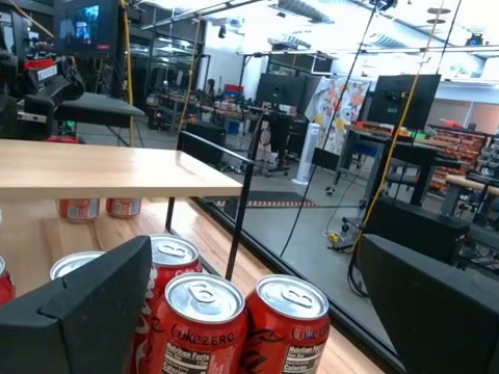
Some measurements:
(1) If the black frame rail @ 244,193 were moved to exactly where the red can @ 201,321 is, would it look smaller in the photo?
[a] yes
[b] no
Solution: b
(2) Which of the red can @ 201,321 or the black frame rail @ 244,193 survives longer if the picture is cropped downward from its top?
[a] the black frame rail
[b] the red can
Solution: b
